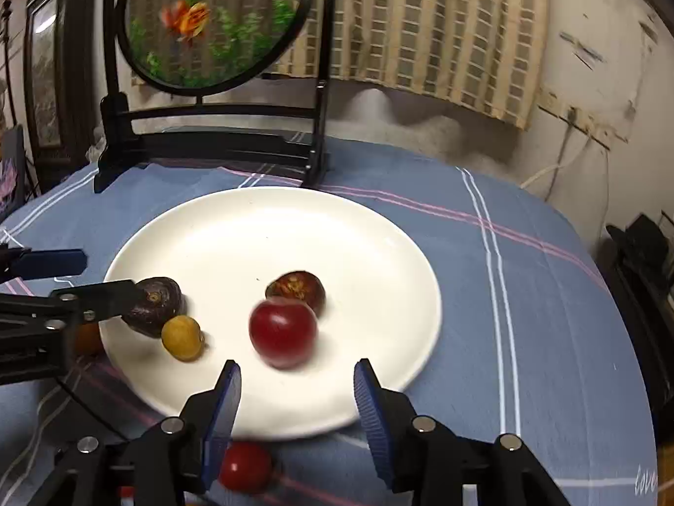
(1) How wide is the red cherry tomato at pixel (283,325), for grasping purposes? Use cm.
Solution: Something like 3.9 cm.
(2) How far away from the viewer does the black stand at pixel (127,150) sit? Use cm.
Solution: 41.5 cm, roughly.
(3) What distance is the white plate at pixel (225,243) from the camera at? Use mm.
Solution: About 279 mm.
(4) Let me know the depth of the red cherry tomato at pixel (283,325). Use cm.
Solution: 17.0 cm or so.
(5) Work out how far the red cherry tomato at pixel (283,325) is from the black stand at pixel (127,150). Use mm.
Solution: Looks like 456 mm.
